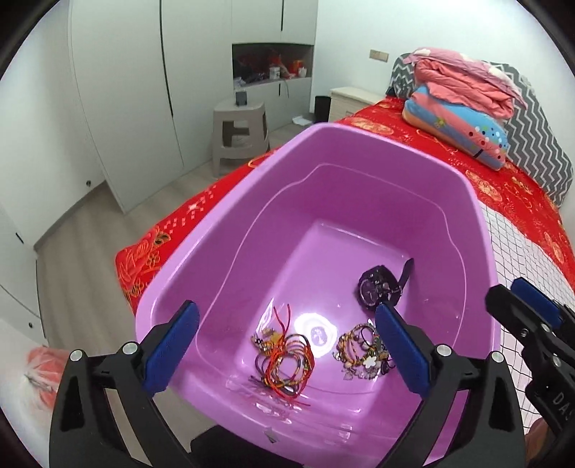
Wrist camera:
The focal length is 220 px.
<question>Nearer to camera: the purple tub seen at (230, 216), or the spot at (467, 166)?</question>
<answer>The purple tub seen at (230, 216)</answer>
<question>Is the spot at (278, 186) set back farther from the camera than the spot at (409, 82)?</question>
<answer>No</answer>
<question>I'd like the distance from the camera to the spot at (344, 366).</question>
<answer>25.1 centimetres</answer>
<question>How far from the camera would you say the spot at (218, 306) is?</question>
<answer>19.4 centimetres</answer>
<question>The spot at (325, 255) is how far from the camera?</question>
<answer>36.7 centimetres</answer>
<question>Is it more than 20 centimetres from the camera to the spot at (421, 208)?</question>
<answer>Yes</answer>
